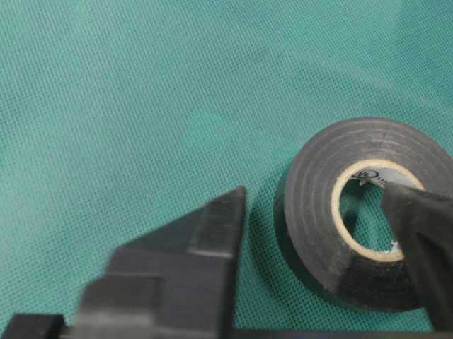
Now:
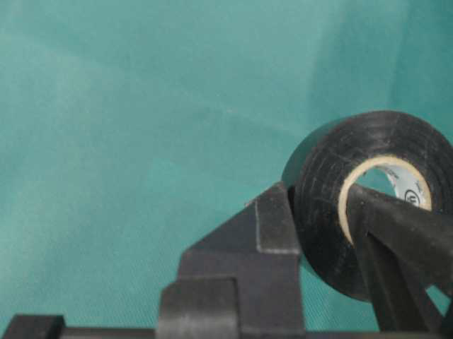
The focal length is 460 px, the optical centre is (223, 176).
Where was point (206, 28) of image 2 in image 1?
out of view
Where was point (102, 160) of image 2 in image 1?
[130, 109]
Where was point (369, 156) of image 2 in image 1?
moved
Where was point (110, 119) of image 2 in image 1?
[140, 57]
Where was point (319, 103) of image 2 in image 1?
[410, 47]
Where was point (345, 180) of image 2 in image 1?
moved
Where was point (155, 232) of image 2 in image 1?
[195, 203]
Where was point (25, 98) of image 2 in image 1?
[35, 28]
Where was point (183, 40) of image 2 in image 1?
out of view
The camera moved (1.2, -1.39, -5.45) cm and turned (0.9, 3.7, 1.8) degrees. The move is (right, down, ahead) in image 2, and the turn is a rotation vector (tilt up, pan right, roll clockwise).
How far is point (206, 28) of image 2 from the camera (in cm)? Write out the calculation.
Same point in image 1: out of view, so can't triangulate
Depth by eye: about 26.1 cm
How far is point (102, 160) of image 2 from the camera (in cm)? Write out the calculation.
Same point in image 1: (130, 109)
Lens distortion: small
Corrected for the turn = (130, 109) rotated by (-0.9, -3.7, -1.8) degrees = (97, 119)
Shift in y = 119 - 160 = -41 px
Pixels from centre = 119 - 176 = -57 px
Depth = (focal length * move down - pixels from centre * move ahead) / shift = (460 * (-1.39) - (-57) * (-5.45)) / (-41) = (-639.4 - 310.65) / (-41) = -950.05 / (-41) = 23.2 cm
